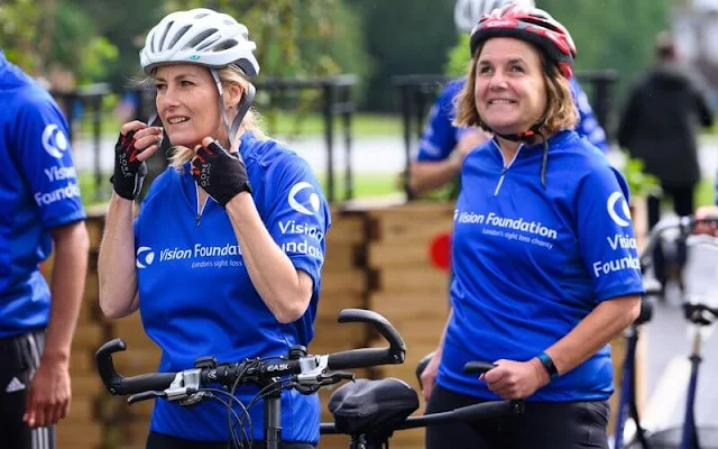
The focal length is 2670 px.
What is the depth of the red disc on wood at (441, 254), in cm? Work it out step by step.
Endpoints: (444, 232), (443, 270)
Actual size ~ 20.9 cm
Size in the image = sqrt((444 - 443)**2 + (270 - 232)**2) = 38 px
Depth = focal length * actual size / size in the image = 2670 * 20.9 / 38 = 1468.5 cm
